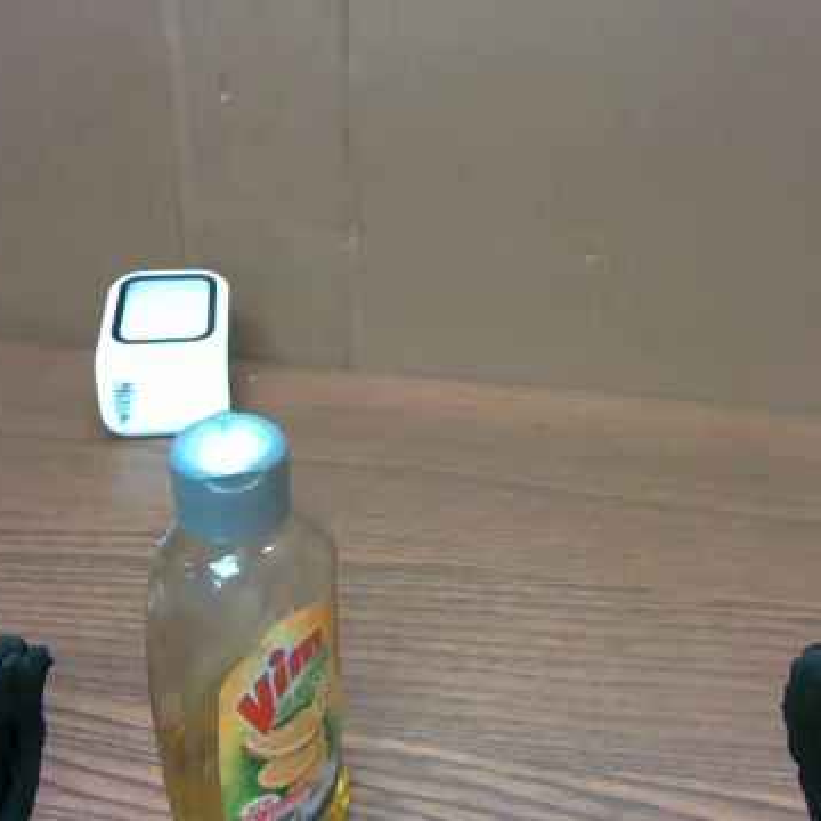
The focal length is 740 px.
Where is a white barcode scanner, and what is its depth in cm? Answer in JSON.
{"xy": [163, 327], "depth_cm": 53.5}
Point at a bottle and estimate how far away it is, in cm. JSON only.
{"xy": [240, 605], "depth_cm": 19.8}
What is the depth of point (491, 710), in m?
0.320
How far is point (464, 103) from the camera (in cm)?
54.8
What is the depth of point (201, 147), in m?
0.596
